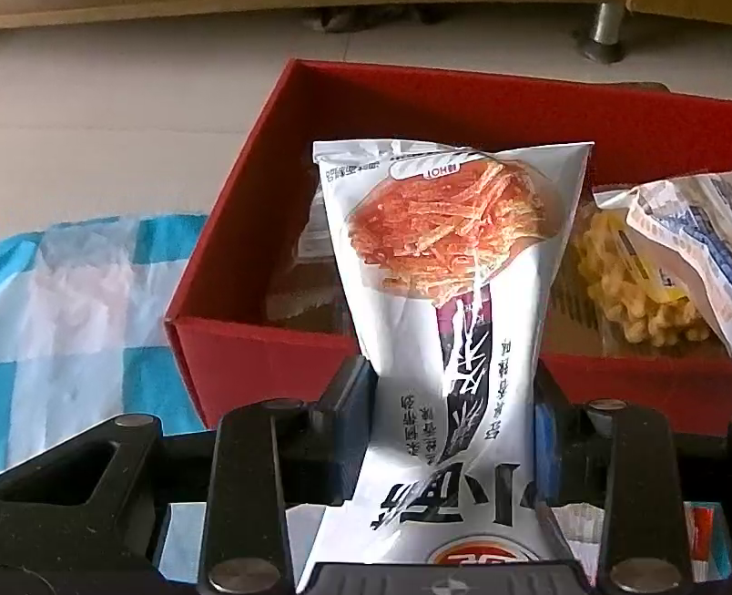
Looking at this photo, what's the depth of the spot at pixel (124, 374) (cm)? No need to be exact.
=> approximately 29 cm
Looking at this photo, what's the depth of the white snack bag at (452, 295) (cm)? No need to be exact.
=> approximately 14 cm
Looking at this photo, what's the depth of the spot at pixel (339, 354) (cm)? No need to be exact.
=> approximately 22 cm
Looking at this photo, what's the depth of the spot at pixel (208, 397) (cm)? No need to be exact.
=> approximately 25 cm
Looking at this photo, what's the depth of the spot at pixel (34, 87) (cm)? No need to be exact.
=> approximately 88 cm
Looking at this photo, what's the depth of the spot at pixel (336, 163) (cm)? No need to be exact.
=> approximately 17 cm
